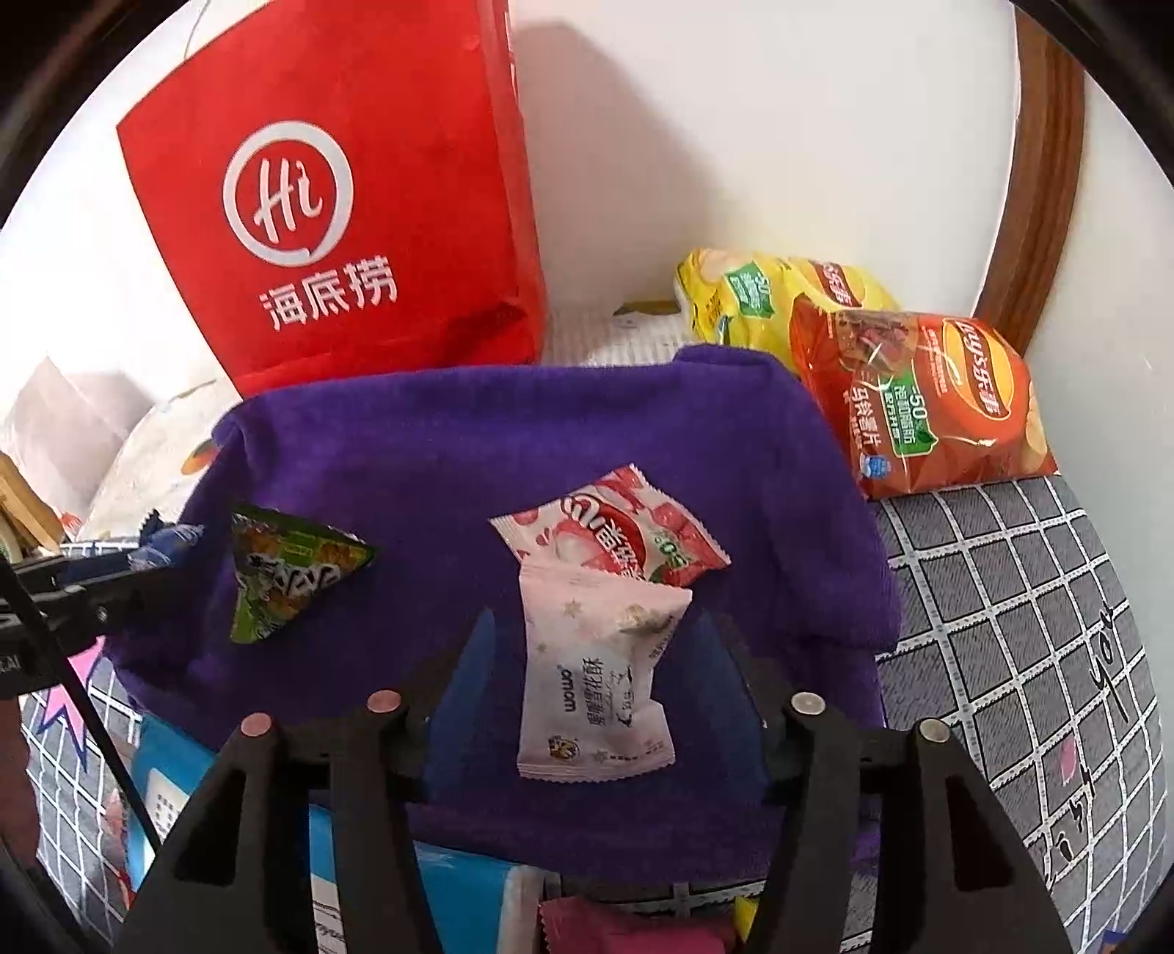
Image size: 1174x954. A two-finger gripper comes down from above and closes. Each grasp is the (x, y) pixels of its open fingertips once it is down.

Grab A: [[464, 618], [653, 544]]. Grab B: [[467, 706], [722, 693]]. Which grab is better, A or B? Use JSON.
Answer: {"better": "B", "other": "slips"}

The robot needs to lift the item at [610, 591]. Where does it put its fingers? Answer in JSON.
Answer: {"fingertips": [[512, 667], [699, 671]]}

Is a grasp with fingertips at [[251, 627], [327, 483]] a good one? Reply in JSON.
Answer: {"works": true}

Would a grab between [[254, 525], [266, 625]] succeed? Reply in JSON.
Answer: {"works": true}

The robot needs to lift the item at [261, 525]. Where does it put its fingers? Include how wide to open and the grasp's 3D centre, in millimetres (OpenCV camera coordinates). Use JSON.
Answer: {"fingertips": [[230, 618], [337, 487]], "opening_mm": 76, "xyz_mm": [-131, 21, 155]}

